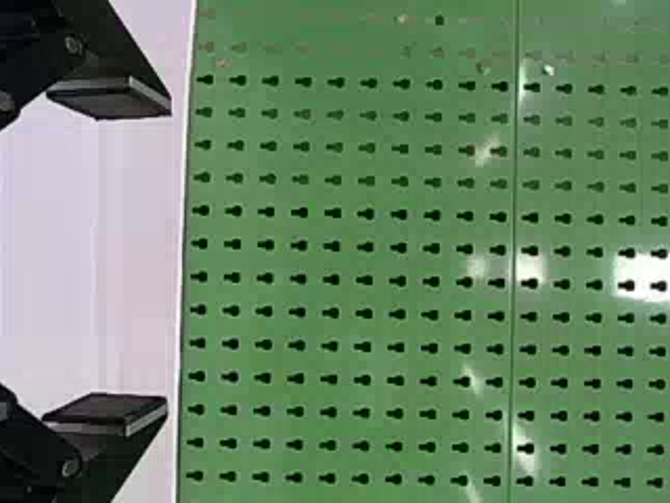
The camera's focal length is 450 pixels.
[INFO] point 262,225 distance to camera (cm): 69.8
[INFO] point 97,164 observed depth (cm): 64.3
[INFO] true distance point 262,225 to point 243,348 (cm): 18.9
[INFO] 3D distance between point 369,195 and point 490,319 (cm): 26.3
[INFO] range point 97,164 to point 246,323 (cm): 30.1
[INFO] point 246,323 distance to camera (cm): 69.5
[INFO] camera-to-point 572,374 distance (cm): 65.5
